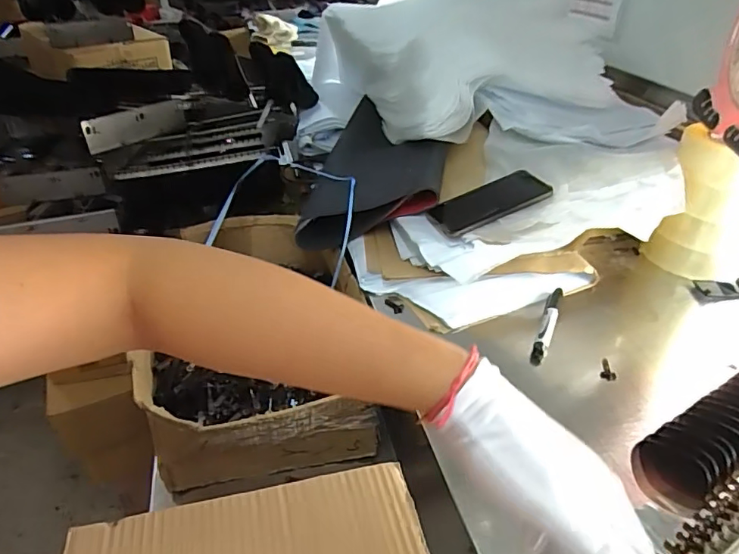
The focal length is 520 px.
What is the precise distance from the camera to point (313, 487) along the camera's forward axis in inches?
16.59

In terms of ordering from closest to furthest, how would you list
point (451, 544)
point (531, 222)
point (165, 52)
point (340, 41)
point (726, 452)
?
point (726, 452) → point (451, 544) → point (531, 222) → point (340, 41) → point (165, 52)

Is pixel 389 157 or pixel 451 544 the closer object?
pixel 451 544

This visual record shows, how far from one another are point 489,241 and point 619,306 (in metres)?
0.239

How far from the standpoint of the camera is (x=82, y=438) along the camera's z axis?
1.119 meters

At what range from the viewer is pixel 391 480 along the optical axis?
16.88 inches

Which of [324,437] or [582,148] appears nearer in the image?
[324,437]

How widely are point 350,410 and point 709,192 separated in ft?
1.798

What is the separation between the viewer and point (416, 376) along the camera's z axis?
27.5cm

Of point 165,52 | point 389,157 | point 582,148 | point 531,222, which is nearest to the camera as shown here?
point 531,222

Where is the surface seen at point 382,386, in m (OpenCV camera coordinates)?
(0.007, 0.060, 0.284)

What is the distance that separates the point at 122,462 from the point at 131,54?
3.507 ft

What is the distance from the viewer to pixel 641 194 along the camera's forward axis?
61.3cm

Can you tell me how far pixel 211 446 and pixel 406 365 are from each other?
388mm

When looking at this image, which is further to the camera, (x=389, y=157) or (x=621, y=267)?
(x=389, y=157)

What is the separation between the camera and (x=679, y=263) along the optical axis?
76.3 centimetres

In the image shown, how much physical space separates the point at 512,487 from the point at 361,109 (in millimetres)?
970

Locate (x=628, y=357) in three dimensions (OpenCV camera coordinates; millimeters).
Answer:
(367, 115, 753)

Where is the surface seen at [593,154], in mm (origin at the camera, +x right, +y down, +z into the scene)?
(312, -171, 738)

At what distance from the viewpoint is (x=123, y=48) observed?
1.369m

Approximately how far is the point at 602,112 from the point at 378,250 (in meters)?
0.461

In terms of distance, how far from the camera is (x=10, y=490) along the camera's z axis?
1.433 meters

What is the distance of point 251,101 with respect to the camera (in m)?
1.099
